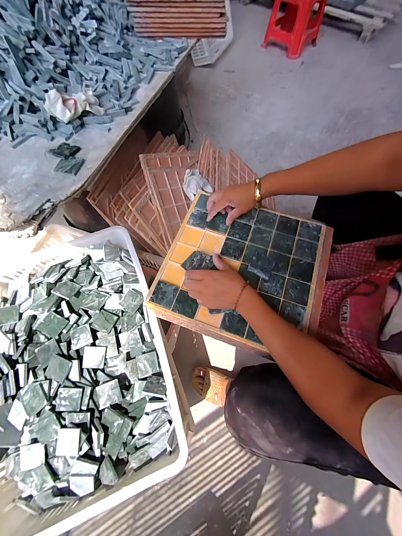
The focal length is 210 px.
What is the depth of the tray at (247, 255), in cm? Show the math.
Edge pixels: (163, 260), (320, 310)
Physical size ≈ 36.5 cm
Size in the image = sqrt((320 - 163)^2 + (310 - 260)^2) = 165 px
Distance = focal length * physical size / size in the image = 210 * 36.5 / 165 = 46.5 cm
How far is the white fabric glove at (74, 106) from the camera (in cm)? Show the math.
Edge pixels: (44, 105), (104, 111)
Physical size ≈ 13.6 cm
Size in the image = sqrt((104 - 44)^2 + (111 - 105)^2) = 60 px
Distance = focal length * physical size / size in the image = 210 * 13.6 / 60 = 47.6 cm
